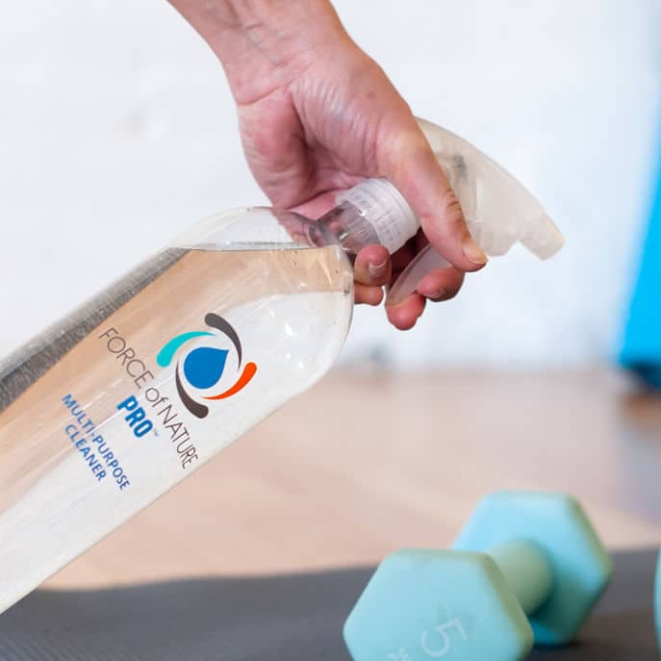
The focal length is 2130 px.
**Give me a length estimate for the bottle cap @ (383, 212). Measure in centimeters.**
3.1 cm

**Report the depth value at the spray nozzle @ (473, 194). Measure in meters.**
0.932 m

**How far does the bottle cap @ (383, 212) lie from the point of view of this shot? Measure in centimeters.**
88.1 cm

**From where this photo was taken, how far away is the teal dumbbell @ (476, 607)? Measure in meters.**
0.829 m

